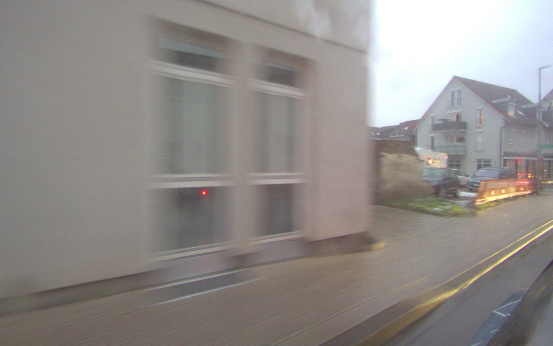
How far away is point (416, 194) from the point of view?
11.4 metres

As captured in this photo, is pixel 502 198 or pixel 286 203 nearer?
pixel 286 203

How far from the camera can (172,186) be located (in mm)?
3451

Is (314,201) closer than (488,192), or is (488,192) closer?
(314,201)

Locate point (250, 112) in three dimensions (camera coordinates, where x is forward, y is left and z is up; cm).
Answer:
(374, 30, 71)

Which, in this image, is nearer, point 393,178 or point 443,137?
point 393,178

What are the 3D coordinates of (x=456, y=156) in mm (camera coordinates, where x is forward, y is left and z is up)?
(36675, -23497, 1634)

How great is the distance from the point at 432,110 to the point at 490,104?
7270mm

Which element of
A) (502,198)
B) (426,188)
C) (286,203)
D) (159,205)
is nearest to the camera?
(159,205)

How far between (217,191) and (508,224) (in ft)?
27.7

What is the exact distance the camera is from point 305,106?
14.7ft

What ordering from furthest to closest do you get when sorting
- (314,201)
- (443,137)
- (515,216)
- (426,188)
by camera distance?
(443,137)
(426,188)
(515,216)
(314,201)

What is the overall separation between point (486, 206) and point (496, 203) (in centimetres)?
148

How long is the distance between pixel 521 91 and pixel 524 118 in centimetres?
1360

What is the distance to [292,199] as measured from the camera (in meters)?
4.70

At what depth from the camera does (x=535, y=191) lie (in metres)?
19.4

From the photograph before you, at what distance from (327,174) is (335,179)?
0.20 m

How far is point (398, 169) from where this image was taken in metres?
11.0

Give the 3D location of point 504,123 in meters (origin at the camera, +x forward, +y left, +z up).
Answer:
(31.85, -25.77, 4.95)

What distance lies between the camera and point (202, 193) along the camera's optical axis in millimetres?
3882

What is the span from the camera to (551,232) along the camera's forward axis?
728 cm

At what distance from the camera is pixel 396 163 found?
1094 centimetres

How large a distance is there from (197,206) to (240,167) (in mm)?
806
